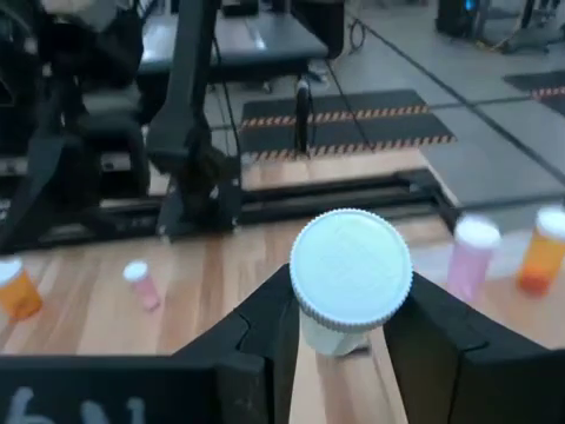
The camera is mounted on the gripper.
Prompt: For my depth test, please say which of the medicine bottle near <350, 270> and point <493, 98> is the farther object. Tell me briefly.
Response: Looks like point <493, 98>.

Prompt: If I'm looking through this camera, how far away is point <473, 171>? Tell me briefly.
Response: Its depth is about 7.0 ft.

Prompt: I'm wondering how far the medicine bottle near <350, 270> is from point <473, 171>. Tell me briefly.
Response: Best guess: 7.7 ft.

